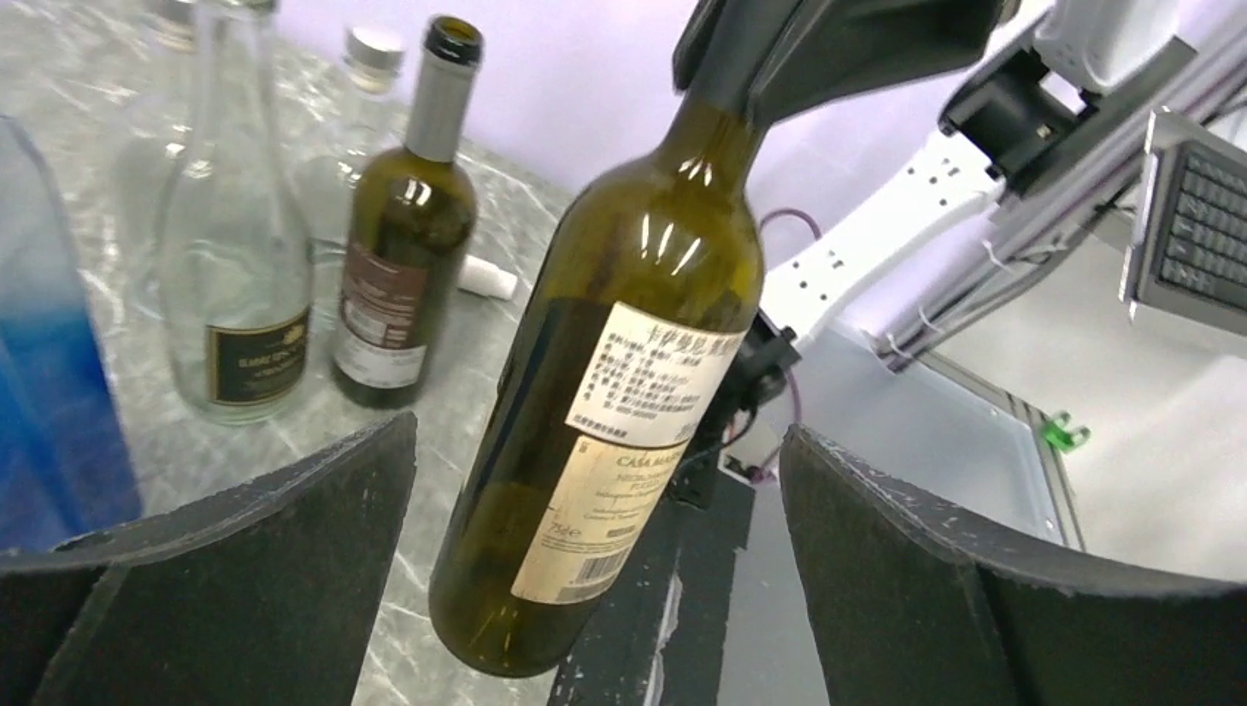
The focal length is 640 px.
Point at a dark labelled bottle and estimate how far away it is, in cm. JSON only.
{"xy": [643, 308], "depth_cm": 18.8}
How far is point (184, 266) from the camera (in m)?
0.33
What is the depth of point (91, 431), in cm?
28.0
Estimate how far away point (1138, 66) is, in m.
0.40
